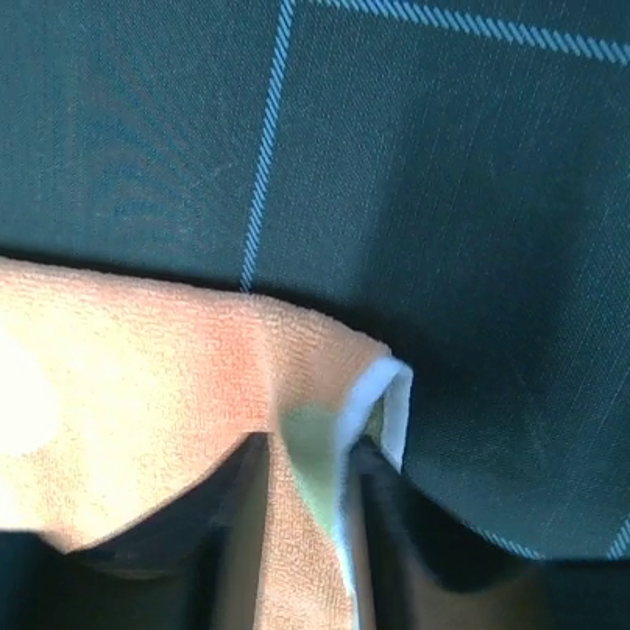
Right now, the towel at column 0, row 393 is 109 millimeters from the gripper tips.
